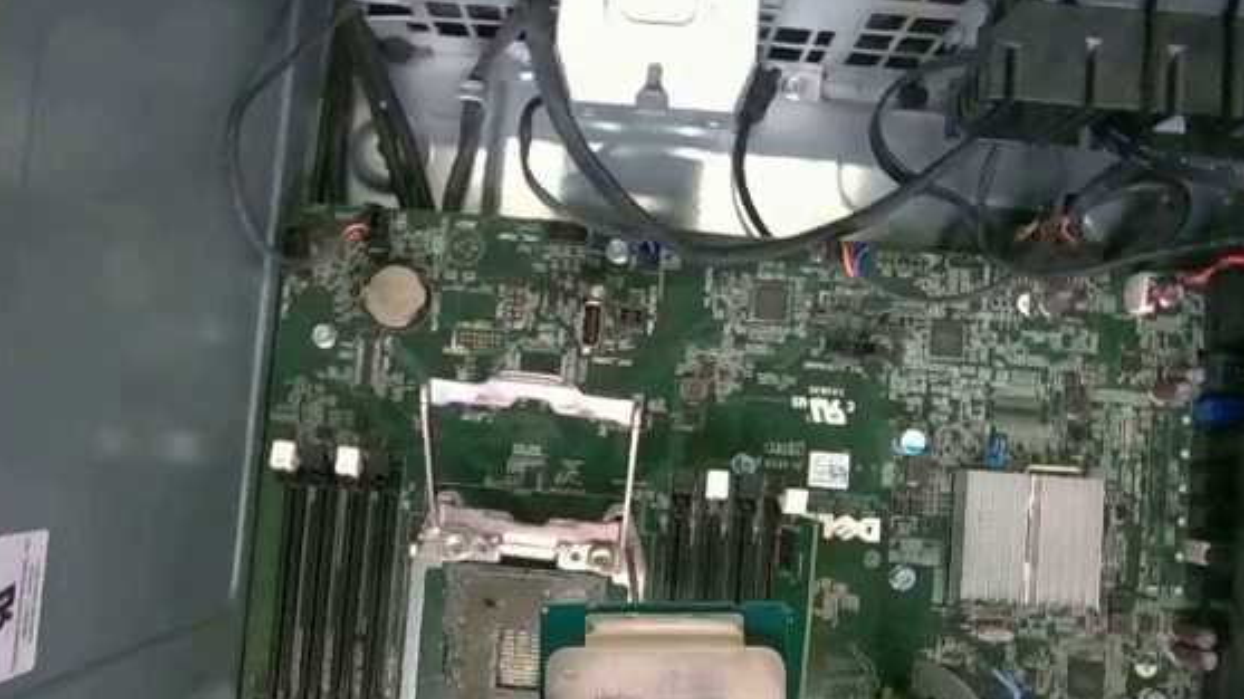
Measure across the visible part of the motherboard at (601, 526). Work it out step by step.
Real size ~ 30.2 cm
Opposite edges: (255, 518), (1184, 540)
Size in pixels = sqrt((1184 - 255)**2 + (540 - 518)**2) = 929 px
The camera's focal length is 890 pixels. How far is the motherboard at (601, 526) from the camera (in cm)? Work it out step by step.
Distance from the camera = focal length * real size / size in pixels = 890 * 30.2 / 929 = 28.9 cm
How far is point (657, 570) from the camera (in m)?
0.286
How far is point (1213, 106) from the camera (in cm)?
21.7
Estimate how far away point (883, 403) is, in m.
0.289
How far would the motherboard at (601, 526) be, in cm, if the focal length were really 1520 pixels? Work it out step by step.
Distance from the camera = focal length * real size / size in pixels = 1520 * 30.2 / 929 = 49.4 cm
